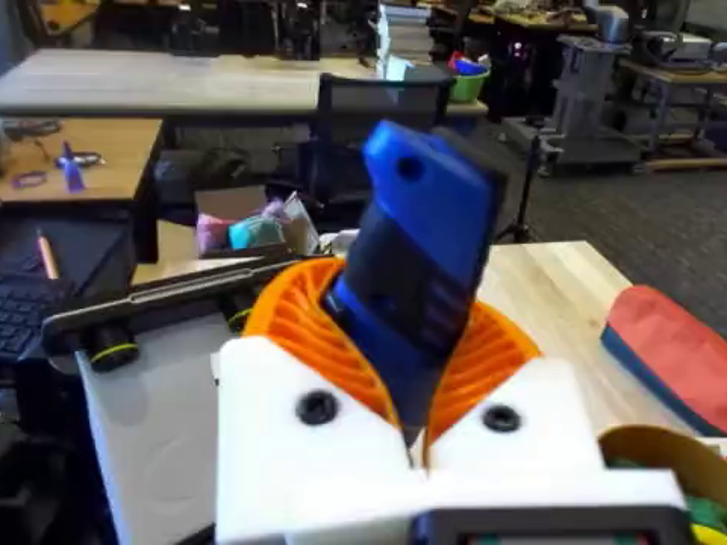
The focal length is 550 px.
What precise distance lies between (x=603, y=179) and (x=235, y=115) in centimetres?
297.9

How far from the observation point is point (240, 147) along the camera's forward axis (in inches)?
112.75

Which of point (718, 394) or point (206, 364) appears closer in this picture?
point (206, 364)

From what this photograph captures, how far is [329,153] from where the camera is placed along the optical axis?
1.894 meters

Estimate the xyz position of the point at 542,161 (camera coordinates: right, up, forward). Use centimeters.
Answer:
(134.6, 83.7, 404.9)

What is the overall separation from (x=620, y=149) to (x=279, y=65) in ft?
9.207

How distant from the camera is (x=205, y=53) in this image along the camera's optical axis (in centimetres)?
271.4

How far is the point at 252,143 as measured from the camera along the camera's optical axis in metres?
2.952

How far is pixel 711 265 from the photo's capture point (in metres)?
2.945

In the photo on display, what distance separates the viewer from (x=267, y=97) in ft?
7.165

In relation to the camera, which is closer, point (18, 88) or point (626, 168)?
point (18, 88)

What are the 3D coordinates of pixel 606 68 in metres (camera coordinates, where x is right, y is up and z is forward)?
(1.773, 1.491, 3.890)

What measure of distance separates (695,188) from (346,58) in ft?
9.283

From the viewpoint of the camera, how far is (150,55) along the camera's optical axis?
8.824 ft

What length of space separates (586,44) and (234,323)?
4.230 meters

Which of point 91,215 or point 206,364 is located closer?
point 206,364

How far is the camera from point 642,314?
68.3 cm
